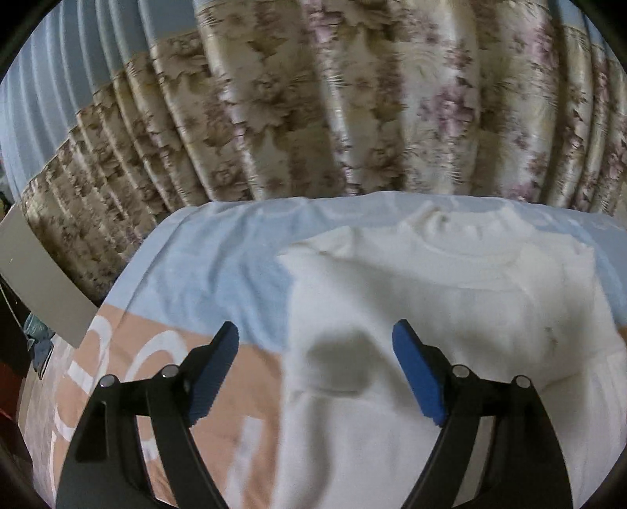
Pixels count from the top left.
**Question:** Which lies at a shorter distance from the camera: pixel (253, 322) or the small white knit garment @ (451, 305)?
**Answer:** the small white knit garment @ (451, 305)

**Question:** Which is nearer to the camera, would you say: pixel (502, 166) or pixel (148, 251)?
**Answer:** pixel (148, 251)

**Question:** which one closer to camera, pixel (281, 216) or pixel (271, 292)?
**Answer:** pixel (271, 292)

**Question:** For this image, determine the depth of pixel (505, 262). Measure in inches.
**Answer:** 8.1 inches

**Question:** How far is pixel (253, 322) to the small white knit garment @ (451, 305)? Measure in inches.
**Answer:** 7.4 inches

**Question:** Next, the distance between pixel (502, 166) and pixel (505, 262). Measure in inches.
**Answer:** 15.4 inches

**Question:** Quick one: depth of pixel (175, 361)? Measure in inches.
**Answer:** 8.0 inches

**Question:** Pixel (281, 216) is how far from pixel (175, 361)? Measure in inches.
**Answer:** 9.3 inches

